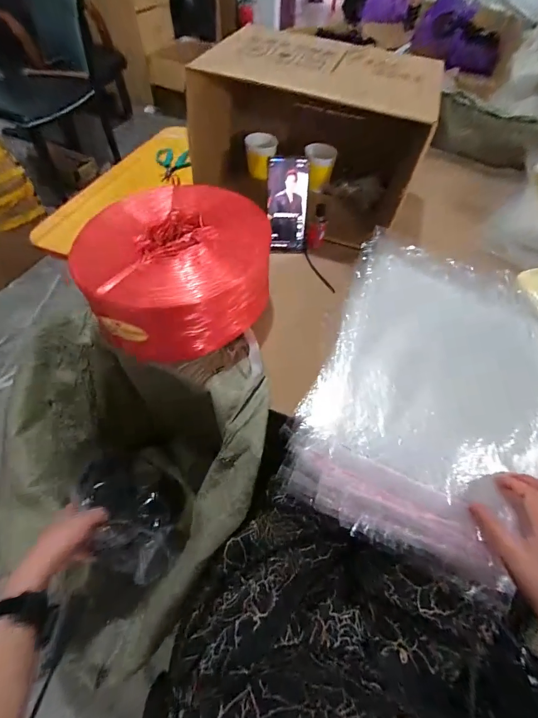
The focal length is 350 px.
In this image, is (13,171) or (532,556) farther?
(13,171)

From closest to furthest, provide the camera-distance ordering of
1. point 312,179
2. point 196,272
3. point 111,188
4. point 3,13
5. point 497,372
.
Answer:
point 196,272, point 497,372, point 312,179, point 111,188, point 3,13

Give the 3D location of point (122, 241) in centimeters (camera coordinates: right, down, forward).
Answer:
(-20.8, -16.8, 49.2)

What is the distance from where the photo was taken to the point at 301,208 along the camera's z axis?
65.4 cm

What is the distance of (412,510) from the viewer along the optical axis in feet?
1.39

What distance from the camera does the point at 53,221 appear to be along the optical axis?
0.74 m

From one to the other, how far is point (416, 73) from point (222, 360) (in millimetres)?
628

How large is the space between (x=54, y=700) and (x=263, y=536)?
28.26 inches

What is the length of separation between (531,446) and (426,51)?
228.4 cm

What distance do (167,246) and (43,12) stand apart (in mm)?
2212

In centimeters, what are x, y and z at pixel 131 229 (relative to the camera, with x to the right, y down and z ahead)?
(-20.2, -18.9, 50.8)

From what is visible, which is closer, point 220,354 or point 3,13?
point 220,354

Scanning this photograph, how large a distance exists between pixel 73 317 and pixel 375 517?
0.60 metres

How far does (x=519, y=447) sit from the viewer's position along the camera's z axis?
1.553 feet

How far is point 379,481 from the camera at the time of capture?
43.2 cm

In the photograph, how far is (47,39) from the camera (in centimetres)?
179.7

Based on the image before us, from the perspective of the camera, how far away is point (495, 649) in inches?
14.81

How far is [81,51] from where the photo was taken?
1784mm

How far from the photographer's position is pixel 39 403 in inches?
26.24

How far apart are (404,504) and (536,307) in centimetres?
41.9

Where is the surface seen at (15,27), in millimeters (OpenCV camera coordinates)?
(-1291, -1686, 1762)

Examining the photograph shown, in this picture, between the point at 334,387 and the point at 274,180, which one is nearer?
the point at 334,387

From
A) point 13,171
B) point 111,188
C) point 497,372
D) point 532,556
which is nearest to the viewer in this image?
point 532,556
